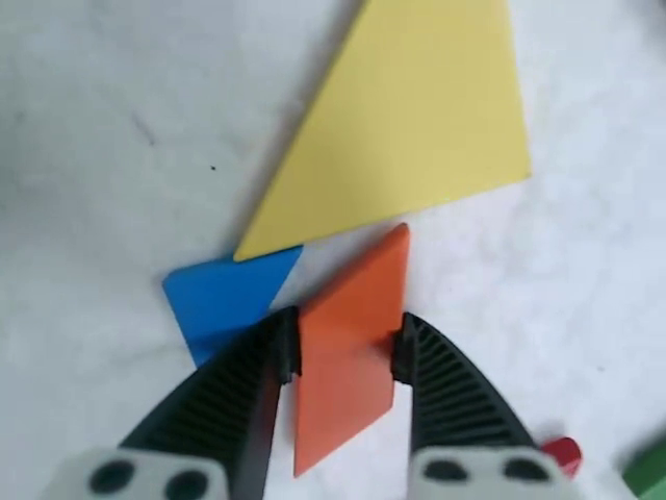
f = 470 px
Which has the larger distance to the camera, the surface at (x=120, y=304) or the surface at (x=390, y=44)?
=> The surface at (x=120, y=304).
From where this photo was taken, how far away is the surface at (x=321, y=42)? Roughly is fine.
=> 9 cm.
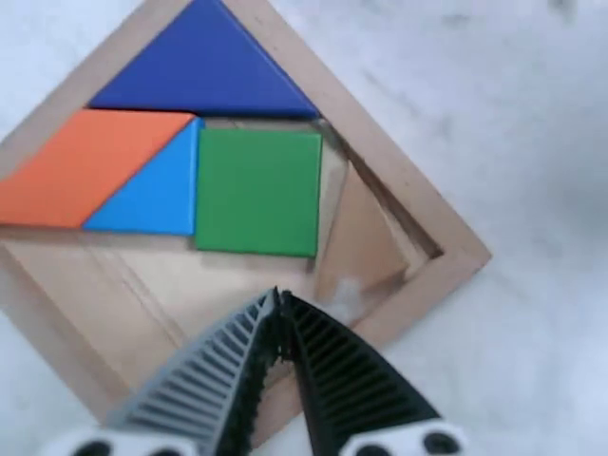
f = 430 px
From where this photo was taken, how far away is the surface at (x=190, y=97)? Roughly is fine.
=> 12 cm.
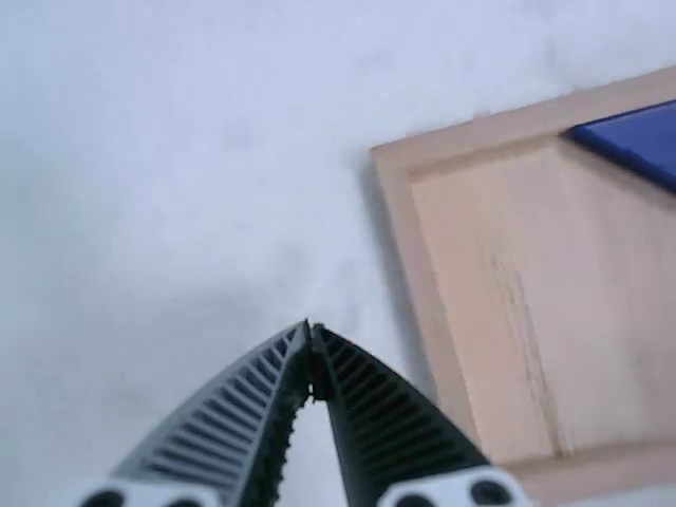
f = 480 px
From where this photo was taken, how far away is the surface at (x=68, y=160)? Roughly is fine.
=> 16 cm.
